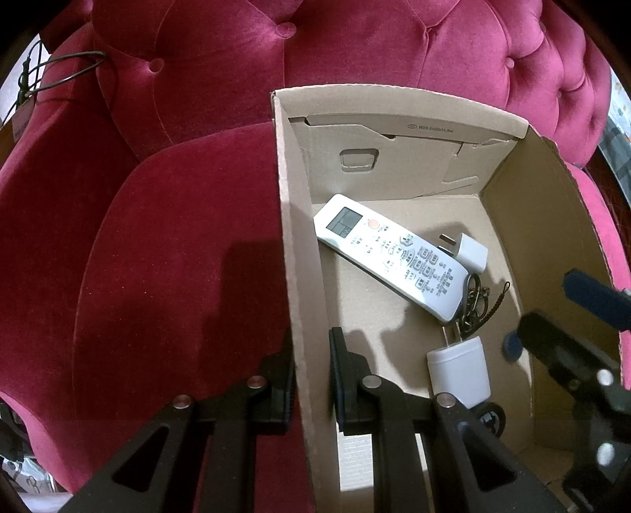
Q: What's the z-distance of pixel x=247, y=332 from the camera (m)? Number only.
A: 0.171
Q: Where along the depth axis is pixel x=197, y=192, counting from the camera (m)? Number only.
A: 0.234
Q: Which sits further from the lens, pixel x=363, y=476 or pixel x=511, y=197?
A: pixel x=511, y=197
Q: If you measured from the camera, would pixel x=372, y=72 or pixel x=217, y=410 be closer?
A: pixel x=217, y=410
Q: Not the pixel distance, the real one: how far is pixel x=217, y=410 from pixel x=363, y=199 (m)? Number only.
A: 0.198
